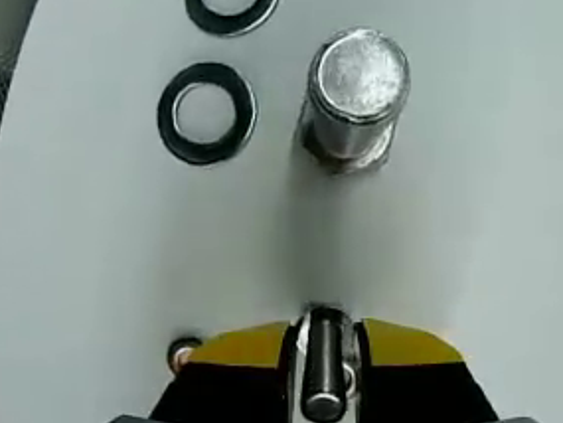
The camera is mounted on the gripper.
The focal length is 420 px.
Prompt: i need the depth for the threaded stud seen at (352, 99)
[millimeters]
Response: 68 millimeters

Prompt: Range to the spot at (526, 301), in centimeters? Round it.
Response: 13 centimeters

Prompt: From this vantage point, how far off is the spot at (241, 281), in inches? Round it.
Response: 5 inches

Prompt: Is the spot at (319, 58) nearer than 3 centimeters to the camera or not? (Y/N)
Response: N

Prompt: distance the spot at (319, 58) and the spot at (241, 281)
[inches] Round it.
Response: 4 inches

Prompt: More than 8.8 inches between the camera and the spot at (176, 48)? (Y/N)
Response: N

